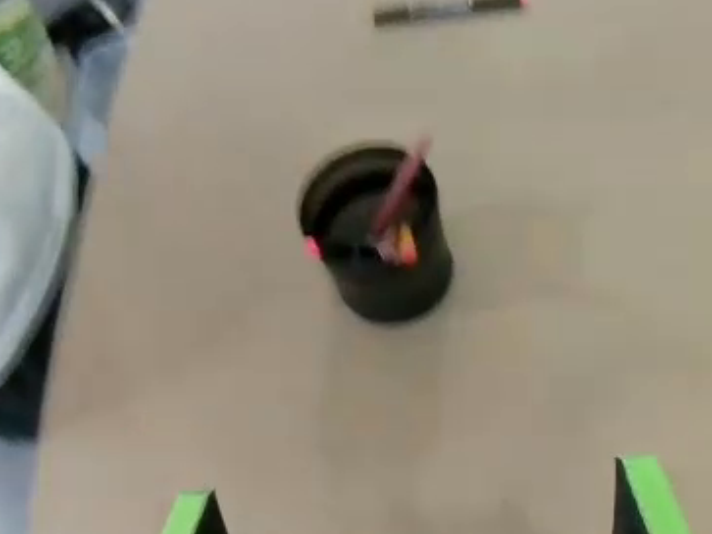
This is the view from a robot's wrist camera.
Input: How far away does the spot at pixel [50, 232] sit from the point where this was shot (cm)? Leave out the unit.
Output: 67.8
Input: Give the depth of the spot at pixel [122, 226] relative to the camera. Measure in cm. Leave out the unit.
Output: 56.5
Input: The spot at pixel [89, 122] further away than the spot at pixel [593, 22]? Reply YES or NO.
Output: YES
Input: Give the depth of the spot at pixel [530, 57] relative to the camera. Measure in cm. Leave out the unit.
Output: 55.3
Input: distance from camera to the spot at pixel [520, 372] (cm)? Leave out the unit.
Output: 45.1
